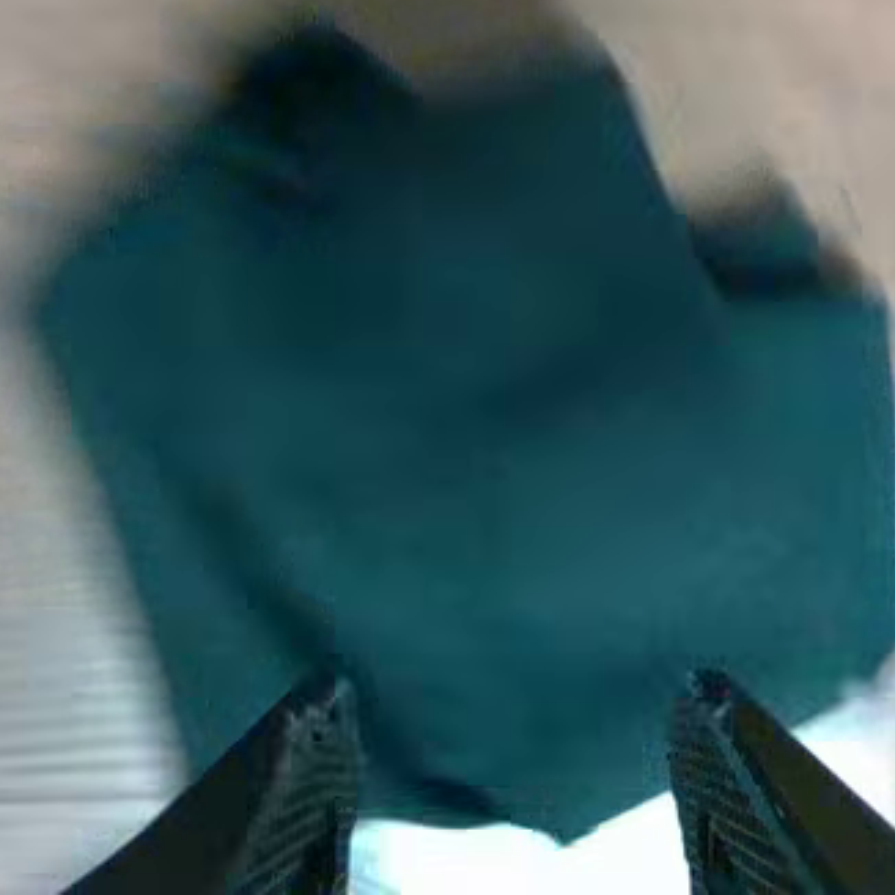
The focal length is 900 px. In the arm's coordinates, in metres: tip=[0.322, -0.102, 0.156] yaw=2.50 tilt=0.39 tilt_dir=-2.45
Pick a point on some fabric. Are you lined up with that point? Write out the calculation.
Fabric: pixel (484, 404)
Going straight down, the gripper lands at: (461, 480)
Gap right in the image ~ 0.006 m
Gap up in the image ~ 0.021 m
Image right, in the arm's axes = (cos(yaw), sin(yaw)) = (cos(2.50), sin(2.50)) = (-0.801, 0.598)
Image up, in the arm's axes = (-sin(yaw), cos(yaw)) = (-0.598, -0.801)
Move = gap right * image right + gap up * image up = 0.006 * (-0.801, 0.598) + 0.021 * (-0.598, -0.801) = (-0.017, -0.013) m
New position = tip + move = (0.322, -0.102) + (-0.017, -0.013) = (0.305, -0.115) m
Distance to move = sqrt((-0.017)**2 + (-0.013)**2) = 0.021 m
Lined up (within 0.02 m)? 0.021 >= 0.02, so no
